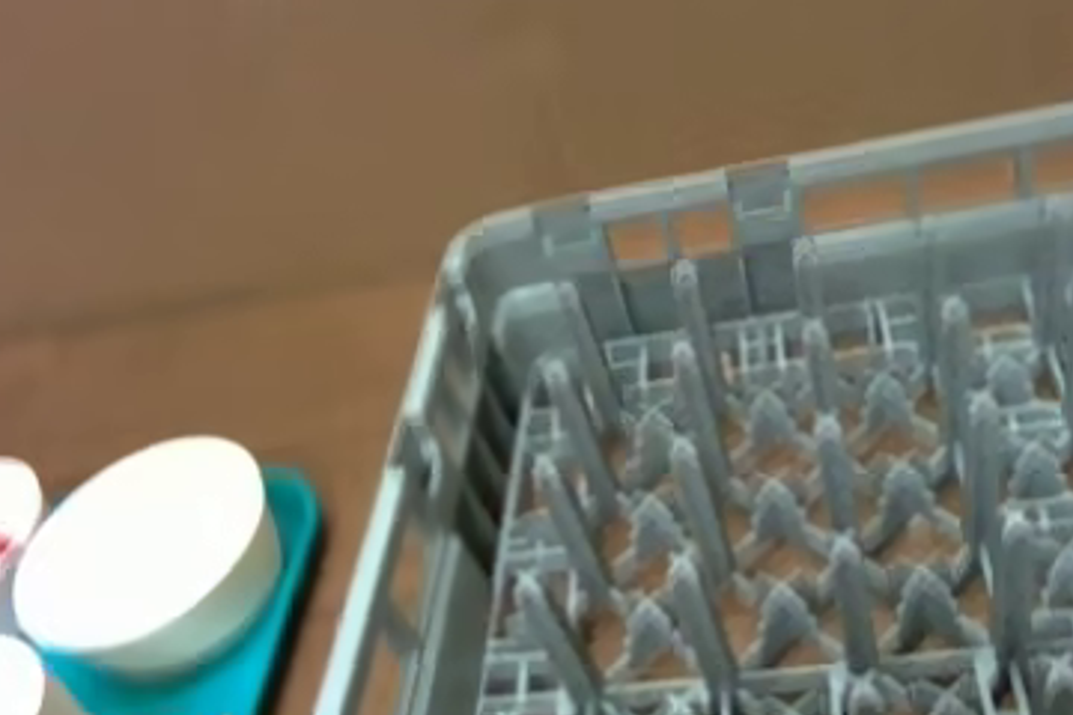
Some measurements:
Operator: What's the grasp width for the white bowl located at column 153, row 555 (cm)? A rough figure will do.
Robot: ~12 cm
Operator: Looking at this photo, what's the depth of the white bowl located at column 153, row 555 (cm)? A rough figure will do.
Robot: ~44 cm
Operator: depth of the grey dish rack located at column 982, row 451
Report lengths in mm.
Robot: ~344 mm
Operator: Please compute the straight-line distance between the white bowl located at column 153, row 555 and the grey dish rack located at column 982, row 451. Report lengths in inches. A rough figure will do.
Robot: ~14 in
